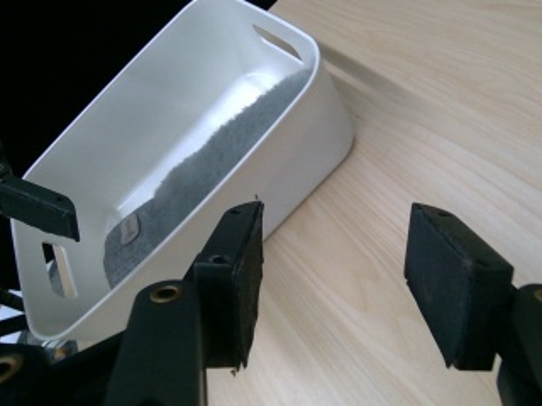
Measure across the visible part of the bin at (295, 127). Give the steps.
Actual size ≈ 26.7 cm
Edges: (28, 318), (310, 37)
Size in the image = √((310 − 28)² + (318 − 37)²) = 398 px
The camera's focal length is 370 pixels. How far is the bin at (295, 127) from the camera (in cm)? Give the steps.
Distance from the camera = focal length × actual size / size in the image = 370 × 26.7 / 398 = 24.8 cm
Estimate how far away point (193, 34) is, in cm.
35.5
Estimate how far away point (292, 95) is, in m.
0.28
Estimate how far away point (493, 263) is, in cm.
6.9
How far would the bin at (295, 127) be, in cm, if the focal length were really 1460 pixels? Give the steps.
Distance from the camera = focal length × actual size / size in the image = 1460 × 26.7 / 398 = 97.9 cm
